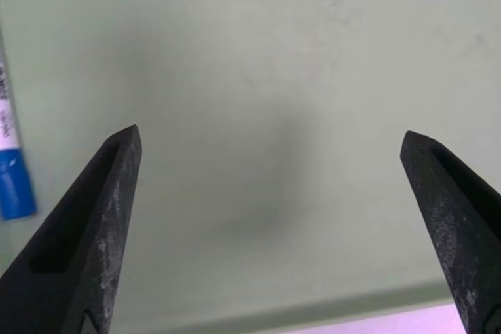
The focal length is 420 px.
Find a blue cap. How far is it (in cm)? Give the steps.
Location: (15, 196)
Edges: (6, 149), (20, 217)
Size in pixels = sqrt((20 - 6)^2 + (217 - 149)^2) = 69 px
Actual size ≈ 3.8 cm
Distance = focal length * actual size / size in pixels = 420 * 3.8 / 69 = 23.1 cm
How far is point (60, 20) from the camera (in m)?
0.239
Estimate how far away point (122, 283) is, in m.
0.228
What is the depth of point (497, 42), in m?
0.198
